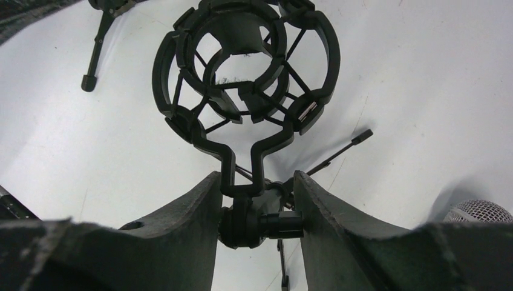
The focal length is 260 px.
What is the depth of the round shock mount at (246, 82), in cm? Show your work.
Actual size ≈ 8.2 cm
Endpoints: (174, 28), (308, 129)
Apparent size = √((308 - 174)² + (129 - 28)²) = 168 px
Depth = focal length × actual size / apparent size = 260 × 8.2 / 168 = 12.7 cm
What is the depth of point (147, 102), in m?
0.334
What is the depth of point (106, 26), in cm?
33.6
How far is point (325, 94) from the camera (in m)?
0.122
